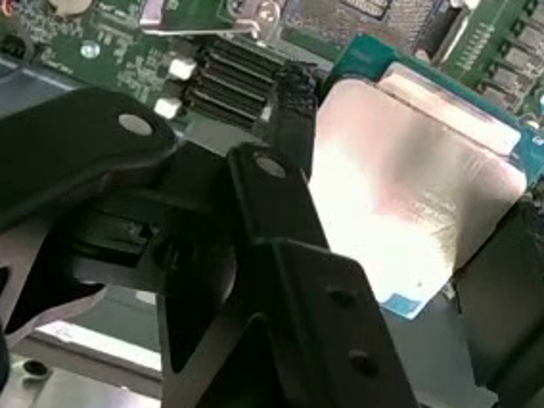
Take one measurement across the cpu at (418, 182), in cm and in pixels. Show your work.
Real size ≈ 4.2 cm
Edges: (323, 102), (485, 240)
Size in the image = √((485 − 323)² + (240 − 102)²) = 213 px
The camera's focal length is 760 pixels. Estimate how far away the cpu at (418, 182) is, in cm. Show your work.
Depth = focal length × real size ÷ size in the image = 760 × 4.2 ÷ 213 = 15.0 cm
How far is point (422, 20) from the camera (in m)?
0.320
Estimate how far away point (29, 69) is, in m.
0.332
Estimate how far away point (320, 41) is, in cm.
32.6
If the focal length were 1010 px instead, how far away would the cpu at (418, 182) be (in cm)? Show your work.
Depth = focal length × real size ÷ size in the image = 1010 × 4.2 ÷ 213 = 19.9 cm
